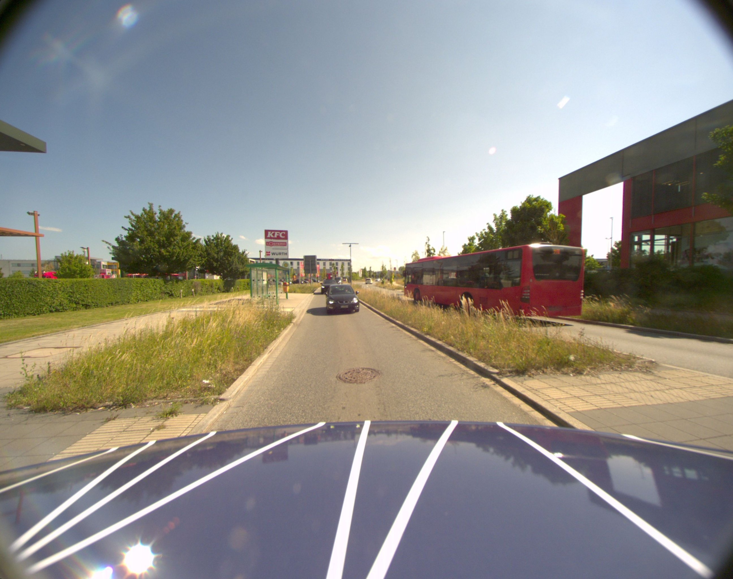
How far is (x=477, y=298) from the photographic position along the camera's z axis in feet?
38.2

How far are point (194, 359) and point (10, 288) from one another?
10353 mm

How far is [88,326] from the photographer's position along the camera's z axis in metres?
8.57

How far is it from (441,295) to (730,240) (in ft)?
64.4

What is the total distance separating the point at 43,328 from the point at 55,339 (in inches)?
89.1

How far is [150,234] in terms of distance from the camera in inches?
701

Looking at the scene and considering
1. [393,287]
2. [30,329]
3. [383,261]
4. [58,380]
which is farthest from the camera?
[383,261]

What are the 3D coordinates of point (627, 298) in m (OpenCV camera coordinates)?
(15.38, 0.33, 15.22)

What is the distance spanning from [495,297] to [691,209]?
20.0 metres

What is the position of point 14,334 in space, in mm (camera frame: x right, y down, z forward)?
(-9940, 1191, 7233)

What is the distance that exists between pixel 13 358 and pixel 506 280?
13252 mm

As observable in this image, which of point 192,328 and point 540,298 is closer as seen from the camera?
point 192,328

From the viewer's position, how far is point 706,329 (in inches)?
284

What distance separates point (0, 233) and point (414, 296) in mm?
22880

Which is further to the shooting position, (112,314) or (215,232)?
(215,232)

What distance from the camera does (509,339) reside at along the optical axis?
498cm

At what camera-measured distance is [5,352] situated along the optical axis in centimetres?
576

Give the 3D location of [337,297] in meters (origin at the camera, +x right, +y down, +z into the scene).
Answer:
(-1.57, 0.25, 13.15)

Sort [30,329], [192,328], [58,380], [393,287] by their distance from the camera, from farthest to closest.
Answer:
[393,287]
[30,329]
[192,328]
[58,380]

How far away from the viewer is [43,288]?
9.97 m

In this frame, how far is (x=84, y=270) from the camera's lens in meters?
31.0

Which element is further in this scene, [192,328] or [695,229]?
[695,229]

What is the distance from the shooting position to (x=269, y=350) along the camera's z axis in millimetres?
6338
